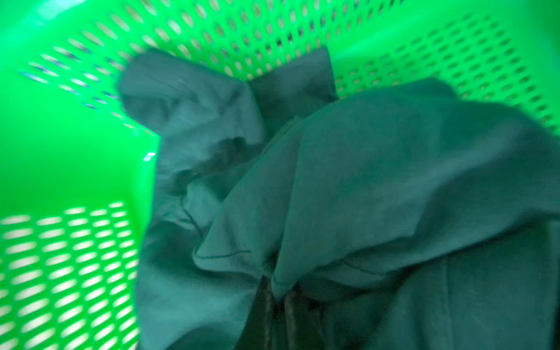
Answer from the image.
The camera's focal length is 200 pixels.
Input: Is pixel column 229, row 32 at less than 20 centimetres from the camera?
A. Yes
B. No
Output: A
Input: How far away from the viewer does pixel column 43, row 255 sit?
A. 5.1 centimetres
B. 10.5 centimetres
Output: B
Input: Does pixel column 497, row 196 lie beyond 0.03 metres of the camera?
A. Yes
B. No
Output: A
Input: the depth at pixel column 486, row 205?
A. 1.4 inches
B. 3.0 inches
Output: B
